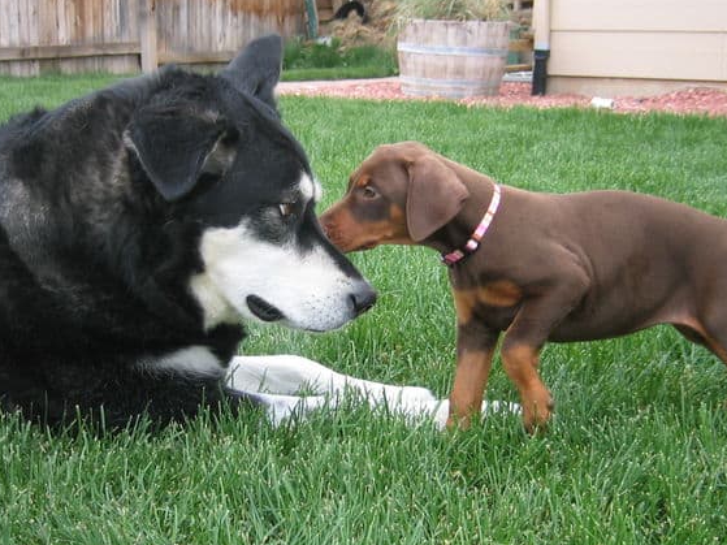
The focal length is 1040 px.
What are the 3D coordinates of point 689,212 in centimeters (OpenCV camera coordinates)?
(87, -16, 278)

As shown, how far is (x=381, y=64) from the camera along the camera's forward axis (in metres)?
14.1

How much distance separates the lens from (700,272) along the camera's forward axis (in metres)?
2.71

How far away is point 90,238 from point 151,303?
0.23 metres

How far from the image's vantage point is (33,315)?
2.65m

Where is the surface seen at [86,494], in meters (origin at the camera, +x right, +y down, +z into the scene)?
(-0.61, 0.49, 2.31)

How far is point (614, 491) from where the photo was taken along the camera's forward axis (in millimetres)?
2317

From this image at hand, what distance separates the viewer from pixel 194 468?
7.90 feet

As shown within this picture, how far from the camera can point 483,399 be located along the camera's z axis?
2.97 m

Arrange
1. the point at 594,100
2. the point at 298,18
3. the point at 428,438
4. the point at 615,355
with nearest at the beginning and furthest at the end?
1. the point at 428,438
2. the point at 615,355
3. the point at 594,100
4. the point at 298,18

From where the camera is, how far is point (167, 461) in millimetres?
2500

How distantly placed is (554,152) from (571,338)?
402 centimetres

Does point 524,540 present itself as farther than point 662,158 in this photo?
No

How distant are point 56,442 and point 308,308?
2.39 feet

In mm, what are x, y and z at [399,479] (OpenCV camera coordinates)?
(81, 460, 2329)

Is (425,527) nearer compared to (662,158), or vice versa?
(425,527)

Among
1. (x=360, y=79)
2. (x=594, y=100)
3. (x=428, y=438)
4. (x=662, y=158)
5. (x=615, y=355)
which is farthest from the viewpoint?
(x=360, y=79)

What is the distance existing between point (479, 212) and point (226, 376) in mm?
928

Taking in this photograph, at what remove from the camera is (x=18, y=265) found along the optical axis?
265 centimetres

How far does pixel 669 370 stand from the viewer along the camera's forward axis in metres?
3.19

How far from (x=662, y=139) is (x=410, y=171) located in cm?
501

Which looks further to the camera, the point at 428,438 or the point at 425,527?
the point at 428,438

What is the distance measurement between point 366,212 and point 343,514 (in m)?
0.95
